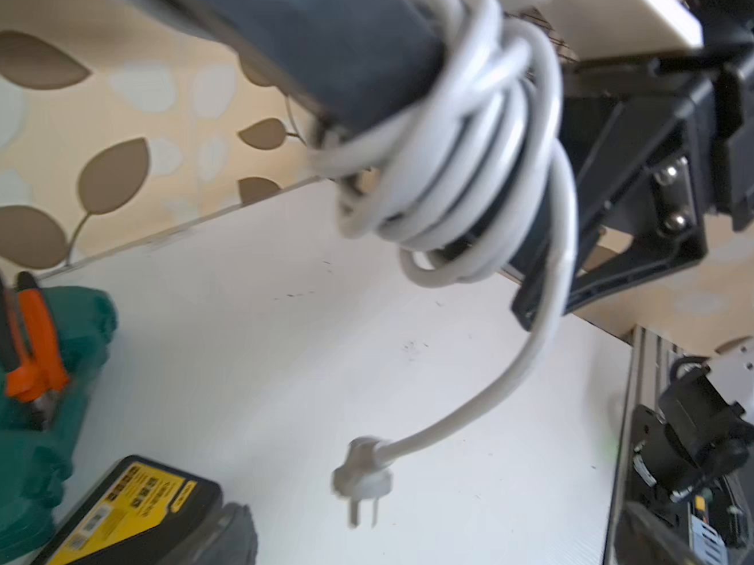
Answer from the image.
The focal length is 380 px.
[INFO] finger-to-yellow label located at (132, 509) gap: 329 mm
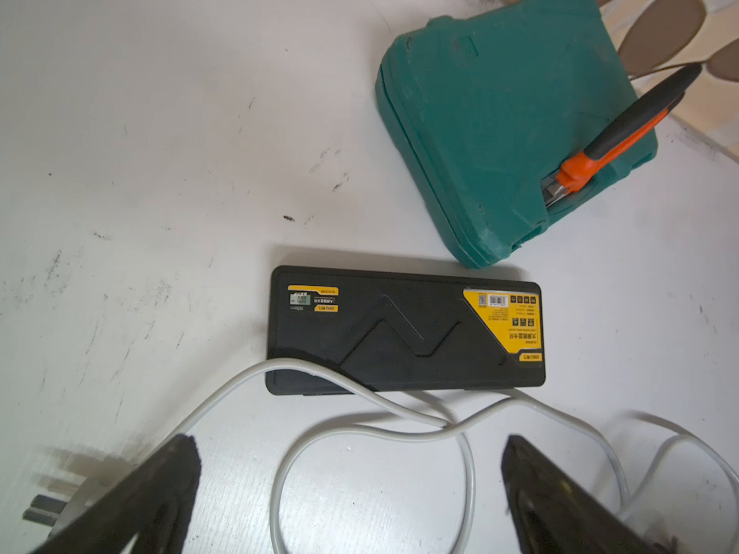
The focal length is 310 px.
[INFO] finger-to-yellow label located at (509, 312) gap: 229 mm
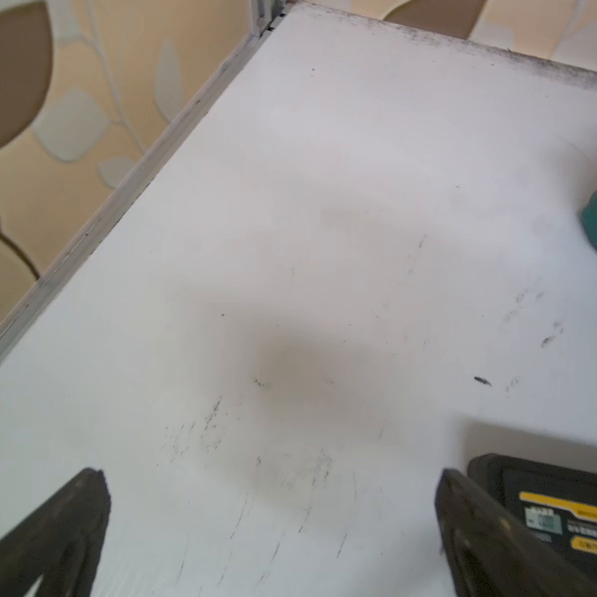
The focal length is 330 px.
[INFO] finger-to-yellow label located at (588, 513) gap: 161 mm
